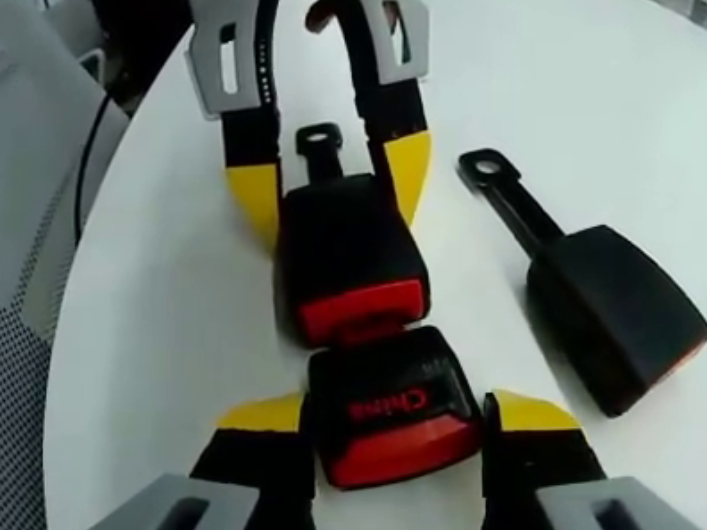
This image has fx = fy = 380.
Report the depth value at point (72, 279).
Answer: 17.3 centimeters.
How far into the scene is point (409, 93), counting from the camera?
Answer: 14.7 centimeters.
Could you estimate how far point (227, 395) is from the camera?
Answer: 13.2 centimeters.
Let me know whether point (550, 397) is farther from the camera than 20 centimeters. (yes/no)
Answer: No.
